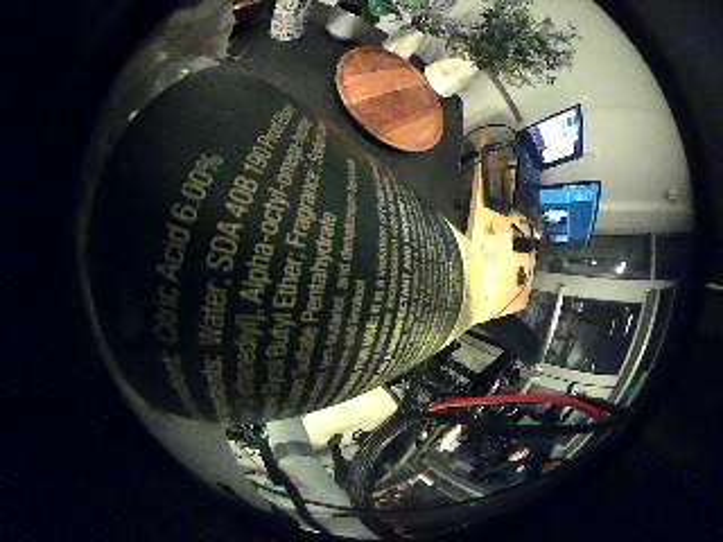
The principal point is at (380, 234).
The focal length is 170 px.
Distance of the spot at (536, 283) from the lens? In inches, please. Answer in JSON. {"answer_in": 46}
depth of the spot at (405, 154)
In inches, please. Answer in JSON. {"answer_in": 14}
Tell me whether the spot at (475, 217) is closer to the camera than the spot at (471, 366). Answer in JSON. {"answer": true}
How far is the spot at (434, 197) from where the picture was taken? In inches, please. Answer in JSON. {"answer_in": 15}
